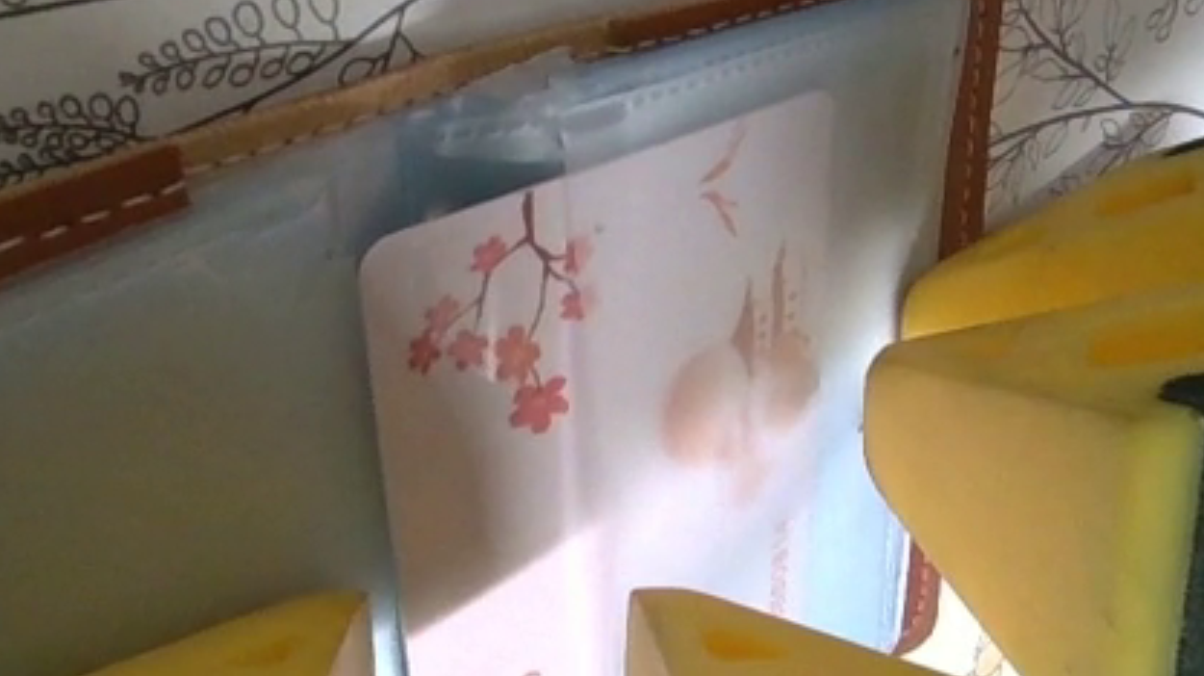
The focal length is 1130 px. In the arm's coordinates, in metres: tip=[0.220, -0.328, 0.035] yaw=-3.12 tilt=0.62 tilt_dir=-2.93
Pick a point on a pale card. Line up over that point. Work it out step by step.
Pale card: pixel (616, 371)
Spot straight below the gripper: (455, 595)
Error right in the image ≈ 0.018 m
Error up in the image ≈ 0.017 m
Image right, in the arm's axes = (cos(yaw), sin(yaw)) = (cos(-3.12), sin(-3.12)) = (-1.000, -0.022)
Image up, in the arm's axes = (-sin(yaw), cos(yaw)) = (0.022, -1.000)
Move = error right × image right + error up × image up = 0.018 × (-1.000, -0.022) + 0.017 × (0.022, -1.000) = (-0.018, -0.017) m
Goal = tip + move = (0.220, -0.328) + (-0.018, -0.017) = (0.202, -0.345) m
Distance to move = √((-0.018)² + (-0.017)²) = 0.025 m
Lined up to begin with (within 0.02 m)? 0.025 ≥ 0.02, so no
